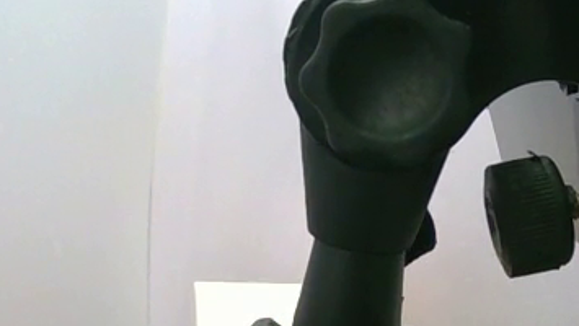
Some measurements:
Placing cropped thumbnails of the round knob at pixel <382, 77> and the small black knob at pixel <525, 189> side by side in their original left-to-right order, which would be at the left end, the round knob at pixel <382, 77> or the small black knob at pixel <525, 189>? -> the round knob
Once the image is turned upside down by a half-turn rotation, is the small black knob at pixel <525, 189> on the right or left of the round knob at pixel <382, 77>? -> left
